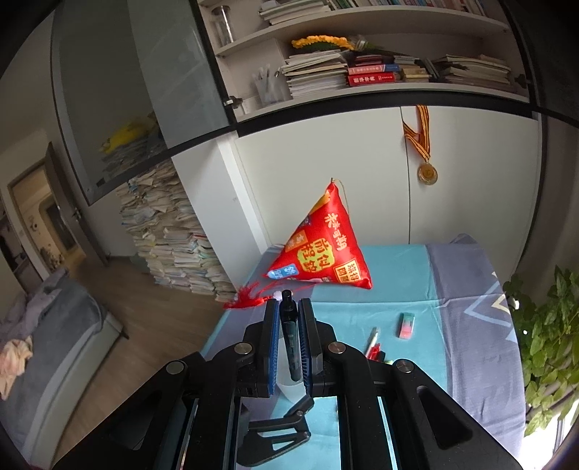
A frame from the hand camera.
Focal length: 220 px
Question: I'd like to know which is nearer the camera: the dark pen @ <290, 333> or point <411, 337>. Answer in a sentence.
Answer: The nearer to the camera, of the dark pen @ <290, 333> and point <411, 337>, is the dark pen @ <290, 333>.

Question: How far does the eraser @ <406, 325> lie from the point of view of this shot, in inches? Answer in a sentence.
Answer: From the viewpoint of this photo, the eraser @ <406, 325> is 12.1 inches away.

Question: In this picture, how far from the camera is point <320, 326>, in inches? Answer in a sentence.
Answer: In this image, the depth of point <320, 326> is roughly 3.7 inches.

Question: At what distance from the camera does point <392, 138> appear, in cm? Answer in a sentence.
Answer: The distance from the camera to point <392, 138> is 50.6 centimeters.

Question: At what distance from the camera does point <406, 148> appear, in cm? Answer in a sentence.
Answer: From where the picture was taken, point <406, 148> is about 50.7 centimeters away.

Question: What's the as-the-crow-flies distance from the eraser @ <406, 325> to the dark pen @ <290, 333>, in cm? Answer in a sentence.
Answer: As the crow flies, the eraser @ <406, 325> to the dark pen @ <290, 333> is 28.2 centimeters.

